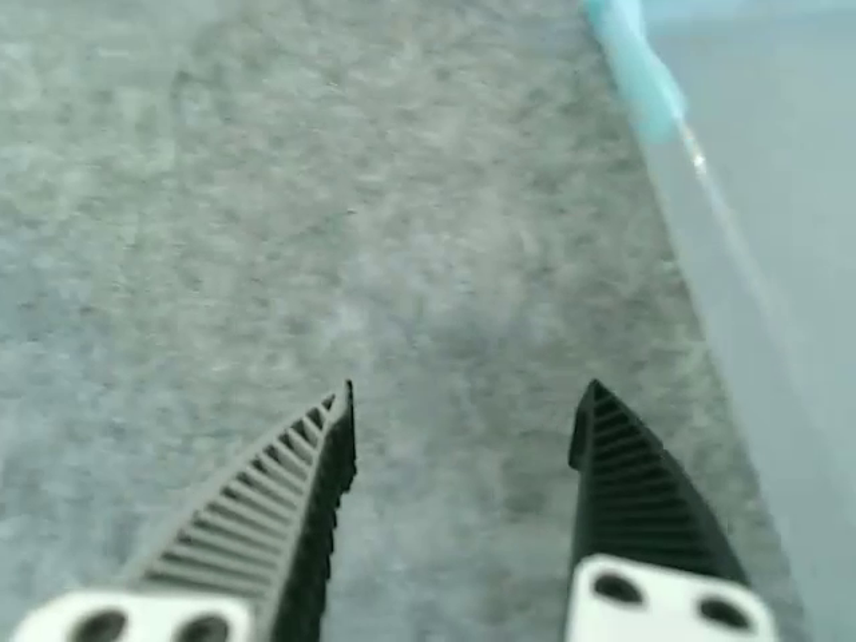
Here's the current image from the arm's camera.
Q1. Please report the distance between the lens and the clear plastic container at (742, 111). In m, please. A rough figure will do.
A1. Close to 0.21 m.

